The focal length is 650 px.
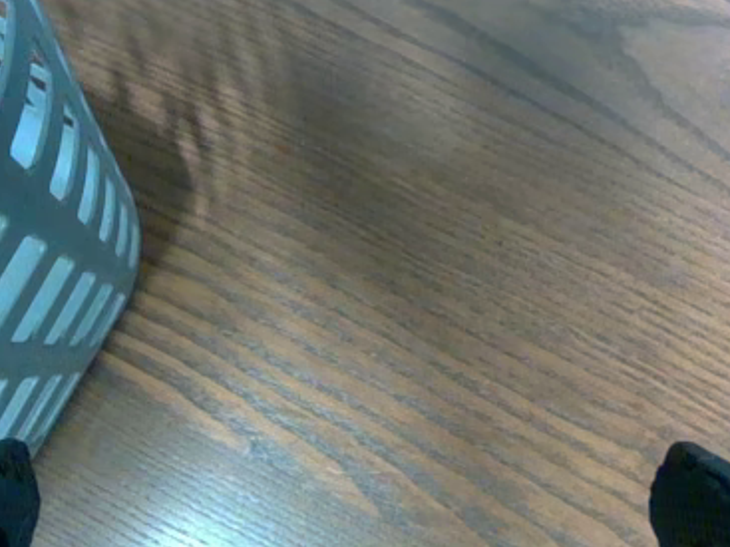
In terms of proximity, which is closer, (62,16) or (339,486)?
(339,486)

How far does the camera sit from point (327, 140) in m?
0.30

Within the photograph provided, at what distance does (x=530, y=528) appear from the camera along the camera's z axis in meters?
0.27

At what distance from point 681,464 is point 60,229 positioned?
133 millimetres

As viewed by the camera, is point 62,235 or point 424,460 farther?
point 424,460

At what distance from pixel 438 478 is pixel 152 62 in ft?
0.75

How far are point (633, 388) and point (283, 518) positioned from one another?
6.28 inches

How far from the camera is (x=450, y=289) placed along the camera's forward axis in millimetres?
289

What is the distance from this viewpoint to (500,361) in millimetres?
285

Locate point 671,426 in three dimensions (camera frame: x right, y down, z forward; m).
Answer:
(0.132, 0.066, 0.284)

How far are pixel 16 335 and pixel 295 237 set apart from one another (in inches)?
5.91

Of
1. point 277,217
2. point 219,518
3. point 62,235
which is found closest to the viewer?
point 62,235

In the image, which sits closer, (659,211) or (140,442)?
(140,442)

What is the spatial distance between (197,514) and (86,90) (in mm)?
197

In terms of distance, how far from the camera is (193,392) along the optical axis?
10.77 inches

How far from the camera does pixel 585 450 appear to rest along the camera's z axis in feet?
0.92

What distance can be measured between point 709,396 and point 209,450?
8.53 inches

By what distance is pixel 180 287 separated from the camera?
0.923ft

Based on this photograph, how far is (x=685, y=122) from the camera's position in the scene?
31.1 centimetres

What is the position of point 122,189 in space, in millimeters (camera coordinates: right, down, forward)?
(-83, -28, 216)

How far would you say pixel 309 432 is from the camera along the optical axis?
0.27m

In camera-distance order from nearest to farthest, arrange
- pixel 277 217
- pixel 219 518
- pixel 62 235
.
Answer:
1. pixel 62 235
2. pixel 219 518
3. pixel 277 217

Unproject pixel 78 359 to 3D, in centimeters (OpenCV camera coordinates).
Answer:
(-9.7, 2.9, 21.6)
